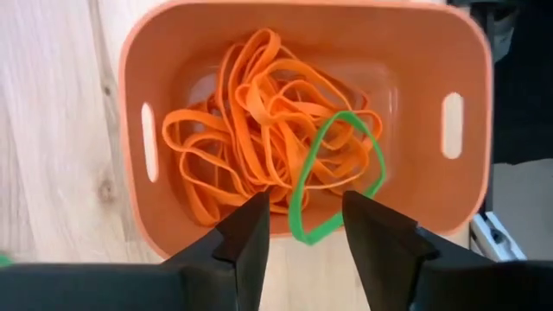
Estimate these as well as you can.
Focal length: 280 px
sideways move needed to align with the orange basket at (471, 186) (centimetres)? Right by 8.1 centimeters.
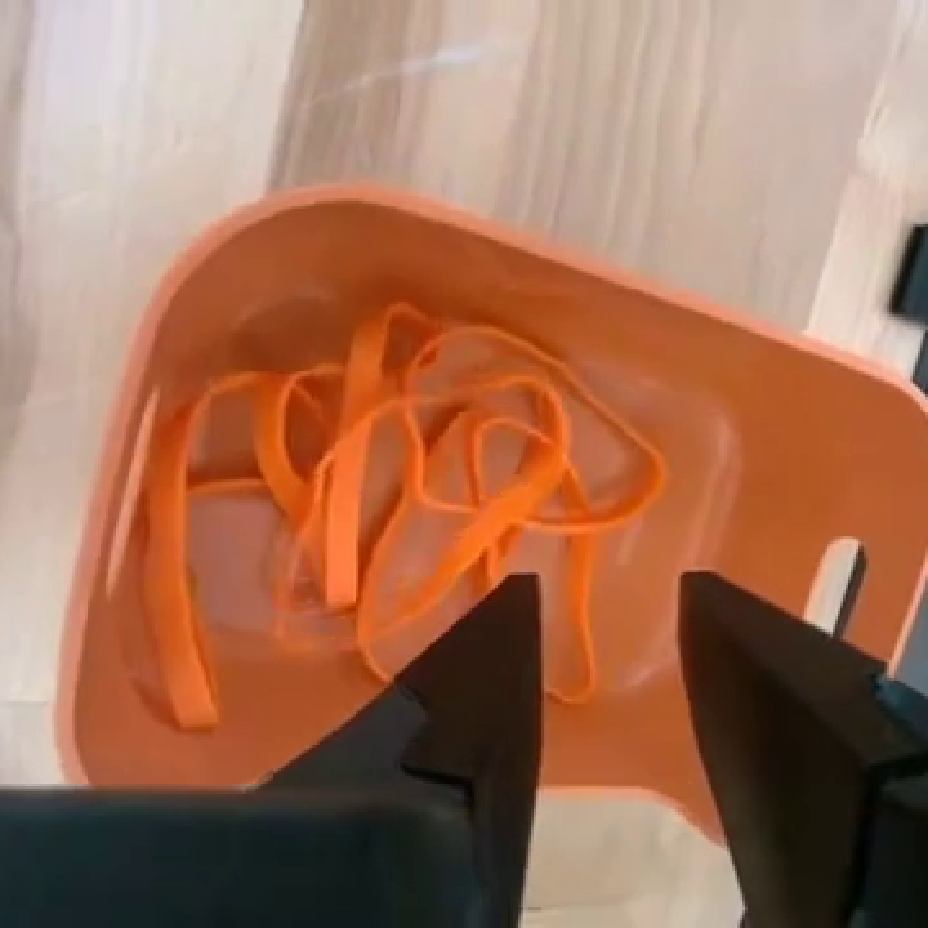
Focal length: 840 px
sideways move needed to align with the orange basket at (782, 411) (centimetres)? Right by 4.8 centimeters.
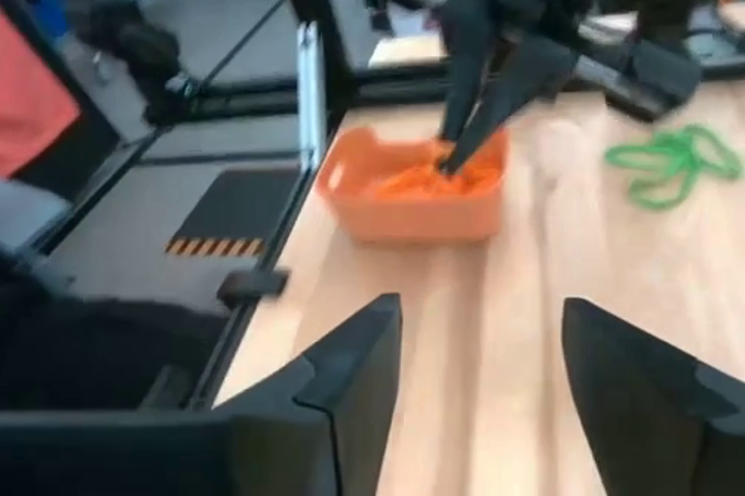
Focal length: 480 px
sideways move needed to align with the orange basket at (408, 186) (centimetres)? Left by 3.9 centimeters.
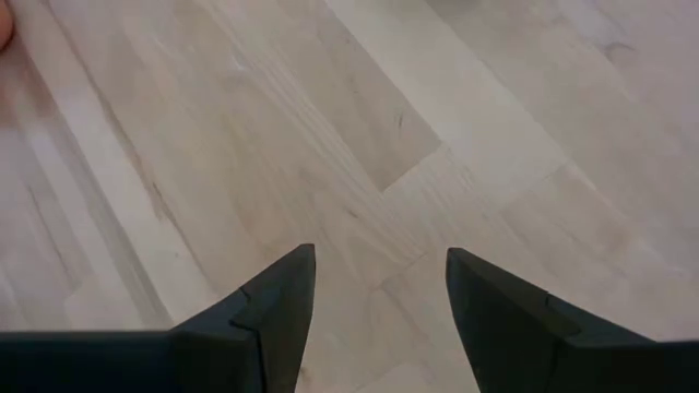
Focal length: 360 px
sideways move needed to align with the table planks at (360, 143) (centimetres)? Left by 0.4 centimeters.
